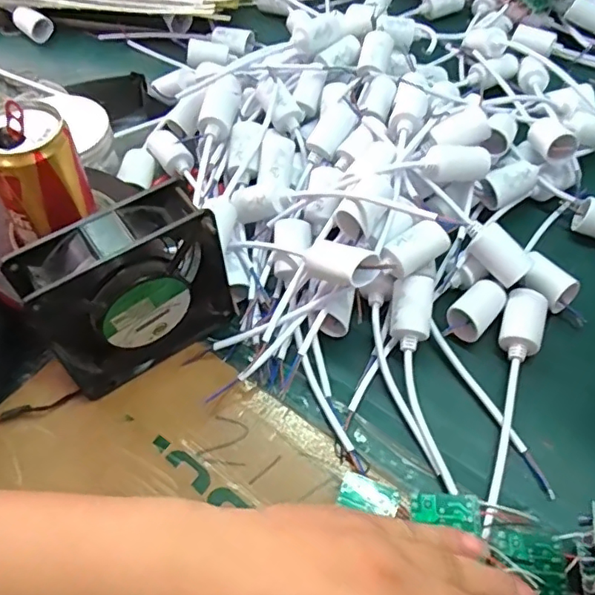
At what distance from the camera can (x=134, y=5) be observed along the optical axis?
25.63 inches

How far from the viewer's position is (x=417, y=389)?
15.29 inches

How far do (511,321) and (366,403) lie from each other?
123mm

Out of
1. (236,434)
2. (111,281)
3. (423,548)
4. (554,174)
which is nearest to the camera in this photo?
(423,548)

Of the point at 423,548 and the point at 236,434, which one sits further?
the point at 236,434

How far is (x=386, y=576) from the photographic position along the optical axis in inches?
9.32

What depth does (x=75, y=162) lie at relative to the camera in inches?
14.53

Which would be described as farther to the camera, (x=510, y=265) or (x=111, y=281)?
(x=510, y=265)

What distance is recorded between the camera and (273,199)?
434mm

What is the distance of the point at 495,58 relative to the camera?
1.892ft

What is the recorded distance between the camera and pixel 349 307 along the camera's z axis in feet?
1.36

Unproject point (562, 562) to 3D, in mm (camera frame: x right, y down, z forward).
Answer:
(150, 150, 313)

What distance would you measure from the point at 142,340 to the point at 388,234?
0.19 meters

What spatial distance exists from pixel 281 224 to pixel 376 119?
0.430ft

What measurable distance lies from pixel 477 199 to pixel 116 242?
0.31 metres

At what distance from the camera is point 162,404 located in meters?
0.39

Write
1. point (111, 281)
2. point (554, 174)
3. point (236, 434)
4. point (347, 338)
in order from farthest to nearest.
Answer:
point (554, 174), point (347, 338), point (236, 434), point (111, 281)

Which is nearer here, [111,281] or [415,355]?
[111,281]

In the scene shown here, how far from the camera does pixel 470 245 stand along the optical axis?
41.7cm

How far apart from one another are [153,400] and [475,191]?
1.001 ft

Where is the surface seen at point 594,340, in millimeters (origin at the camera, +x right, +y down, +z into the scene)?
(225, 33, 420)

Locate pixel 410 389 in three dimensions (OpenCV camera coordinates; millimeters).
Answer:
(79, 64, 388)

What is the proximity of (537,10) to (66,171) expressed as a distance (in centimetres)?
56.3
